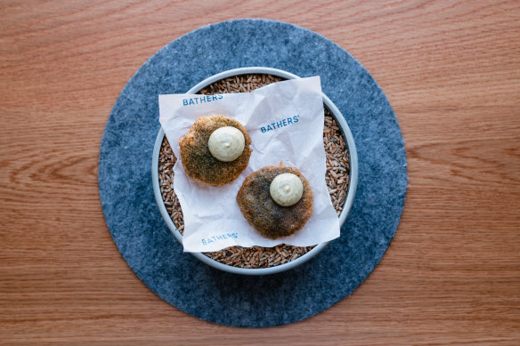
- Give me the width of the light blue ceramic bowl located at (345, 205), please. (in cm)
- ~22.5 centimetres.
- the gray felt placemat located at (147, 217) how wide
(in cm)
- ~35.9 centimetres.
- Depth to the light blue ceramic bowl located at (345, 205), please. (in cm)
- ~77.0 centimetres.
- Tell me if the fried fritter located at (269, 208) would slide into a 3.2 centimetres opening without touching the sides.
- Nope.
- narrower than 10 centimetres, the crumpled paper located at (271, 144)?
- Nope.
